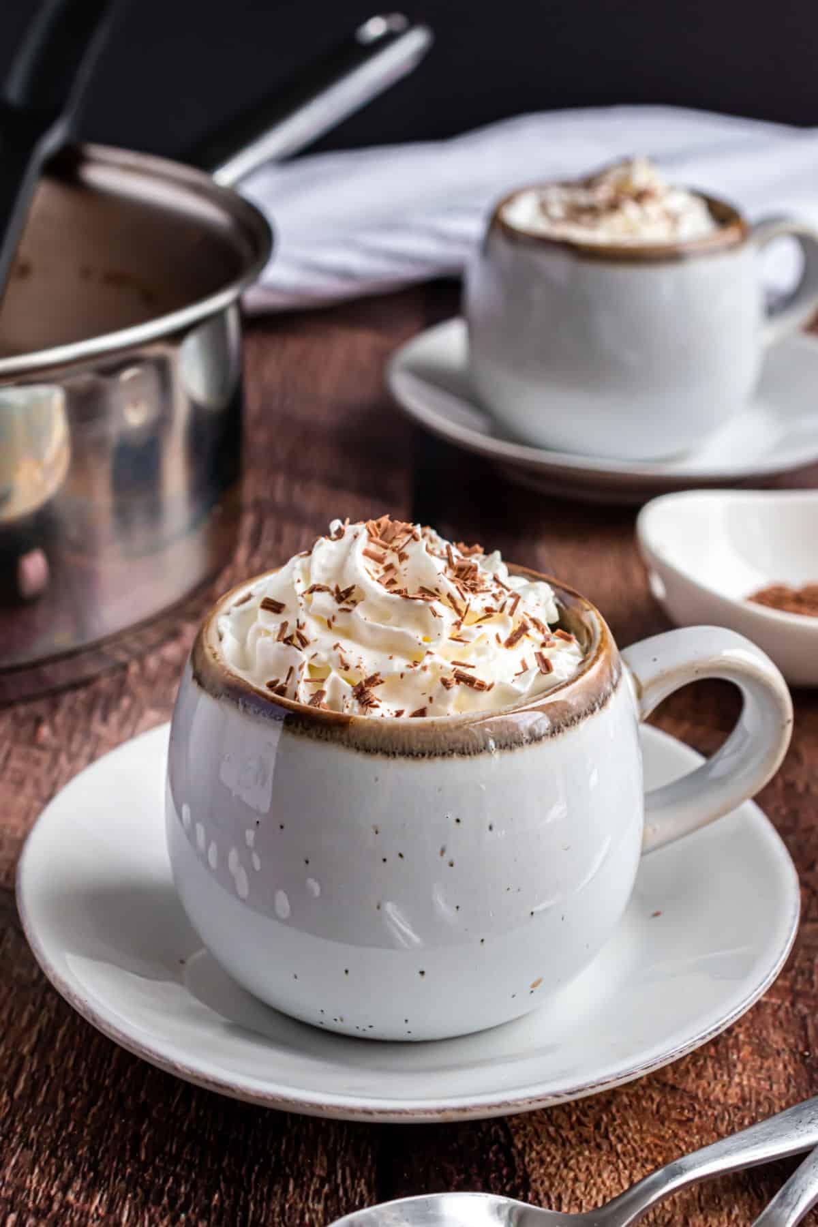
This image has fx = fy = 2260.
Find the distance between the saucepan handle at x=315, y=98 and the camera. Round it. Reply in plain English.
I'd say 75 centimeters.
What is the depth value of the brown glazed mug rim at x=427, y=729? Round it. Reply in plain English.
It's about 43 centimeters away.
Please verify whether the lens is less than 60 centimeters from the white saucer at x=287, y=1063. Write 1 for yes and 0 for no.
1
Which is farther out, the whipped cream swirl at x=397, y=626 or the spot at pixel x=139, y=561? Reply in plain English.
the spot at pixel x=139, y=561
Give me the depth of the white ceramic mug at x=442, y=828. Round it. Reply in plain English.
43 centimeters or so.
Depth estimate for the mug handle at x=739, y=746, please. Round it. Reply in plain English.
49 centimeters from the camera.
